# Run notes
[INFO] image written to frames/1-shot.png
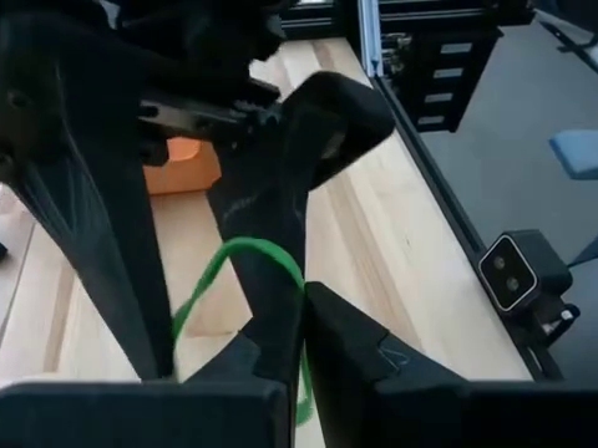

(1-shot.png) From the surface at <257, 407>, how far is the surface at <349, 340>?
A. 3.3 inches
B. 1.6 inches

B

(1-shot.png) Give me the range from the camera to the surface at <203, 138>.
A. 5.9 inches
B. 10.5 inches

A

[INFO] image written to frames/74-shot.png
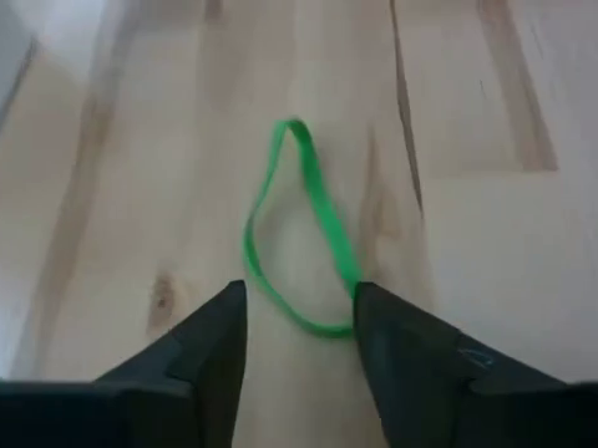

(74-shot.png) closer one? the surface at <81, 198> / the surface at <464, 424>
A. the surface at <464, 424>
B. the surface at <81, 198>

A

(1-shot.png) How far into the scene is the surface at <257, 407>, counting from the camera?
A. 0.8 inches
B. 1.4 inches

B

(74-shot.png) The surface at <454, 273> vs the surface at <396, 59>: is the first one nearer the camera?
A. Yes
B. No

A

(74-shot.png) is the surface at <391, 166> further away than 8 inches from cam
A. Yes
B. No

B

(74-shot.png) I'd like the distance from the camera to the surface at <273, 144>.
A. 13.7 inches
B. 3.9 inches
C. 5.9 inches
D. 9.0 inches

C

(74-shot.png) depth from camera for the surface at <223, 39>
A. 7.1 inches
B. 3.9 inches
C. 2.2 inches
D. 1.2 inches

A

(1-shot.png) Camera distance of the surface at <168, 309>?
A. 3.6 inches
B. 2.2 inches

A

